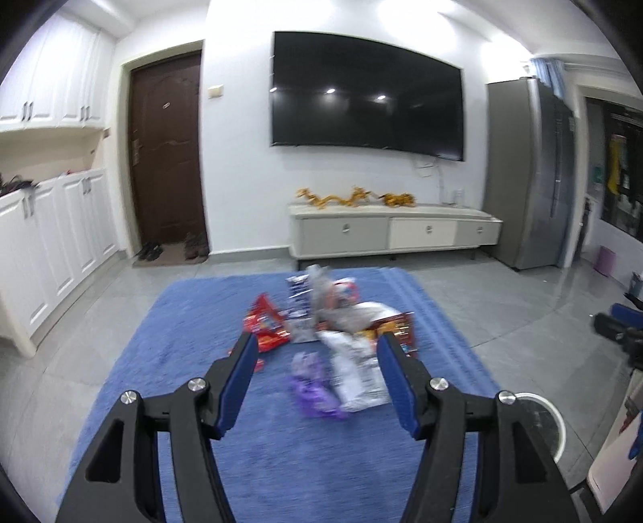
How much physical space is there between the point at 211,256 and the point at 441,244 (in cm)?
174.7

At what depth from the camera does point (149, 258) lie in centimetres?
181.3

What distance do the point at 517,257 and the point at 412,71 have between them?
1.74m

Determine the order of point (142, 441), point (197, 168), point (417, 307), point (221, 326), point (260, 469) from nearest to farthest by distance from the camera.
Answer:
point (142, 441), point (260, 469), point (221, 326), point (417, 307), point (197, 168)

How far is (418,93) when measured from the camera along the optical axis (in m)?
1.37

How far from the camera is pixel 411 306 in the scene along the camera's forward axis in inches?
17.58

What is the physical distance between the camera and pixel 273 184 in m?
1.59

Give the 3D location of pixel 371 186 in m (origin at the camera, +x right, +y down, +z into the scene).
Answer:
(0.392, -0.622, 1.707)

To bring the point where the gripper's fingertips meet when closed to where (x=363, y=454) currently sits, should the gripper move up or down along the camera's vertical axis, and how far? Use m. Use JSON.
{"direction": "down", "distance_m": 0.156}

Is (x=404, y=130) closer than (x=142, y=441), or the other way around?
(x=142, y=441)

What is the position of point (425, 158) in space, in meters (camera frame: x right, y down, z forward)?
(0.859, -0.898, 1.680)

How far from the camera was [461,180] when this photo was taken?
1.81 meters

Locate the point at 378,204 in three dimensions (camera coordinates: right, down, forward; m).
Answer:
(0.430, -0.470, 1.660)

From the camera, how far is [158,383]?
0.27 m

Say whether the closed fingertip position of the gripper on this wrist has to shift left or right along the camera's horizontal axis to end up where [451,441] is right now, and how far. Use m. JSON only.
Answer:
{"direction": "right", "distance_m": 0.037}

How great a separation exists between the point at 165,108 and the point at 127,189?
0.86m

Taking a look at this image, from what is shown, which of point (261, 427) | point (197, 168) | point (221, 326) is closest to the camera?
point (261, 427)

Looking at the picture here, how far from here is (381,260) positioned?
1.81 m

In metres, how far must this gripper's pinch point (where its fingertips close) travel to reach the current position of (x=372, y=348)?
0.17

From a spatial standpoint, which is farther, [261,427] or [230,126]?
[230,126]

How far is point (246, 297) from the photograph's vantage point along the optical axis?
479mm

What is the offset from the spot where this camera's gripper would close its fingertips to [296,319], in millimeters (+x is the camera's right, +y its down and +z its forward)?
(-30, 32, 212)

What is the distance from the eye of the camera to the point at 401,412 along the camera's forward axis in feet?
0.24

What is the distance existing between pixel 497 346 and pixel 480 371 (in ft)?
3.02

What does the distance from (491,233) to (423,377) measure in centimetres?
227.6

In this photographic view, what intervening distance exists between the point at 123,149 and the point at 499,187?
352.0cm

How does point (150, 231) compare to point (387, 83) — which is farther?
point (150, 231)
